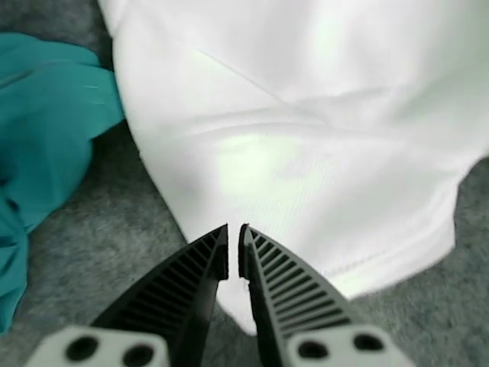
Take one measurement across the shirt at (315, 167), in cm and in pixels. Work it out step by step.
True size ≈ 15.0 cm
Edge pixels: (145, 167), (471, 167)
Size in the image = 471 − 145 = 326 px
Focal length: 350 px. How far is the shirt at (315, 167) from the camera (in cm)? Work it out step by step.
Depth = focal length × true size ÷ size in the image = 350 × 15.0 ÷ 326 = 16.1 cm
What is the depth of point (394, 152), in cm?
16.0
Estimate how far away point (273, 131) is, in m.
0.162
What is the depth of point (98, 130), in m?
0.153
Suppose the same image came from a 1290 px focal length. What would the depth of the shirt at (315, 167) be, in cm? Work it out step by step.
Depth = focal length × true size ÷ size in the image = 1290 × 15.0 ÷ 326 = 59.4 cm
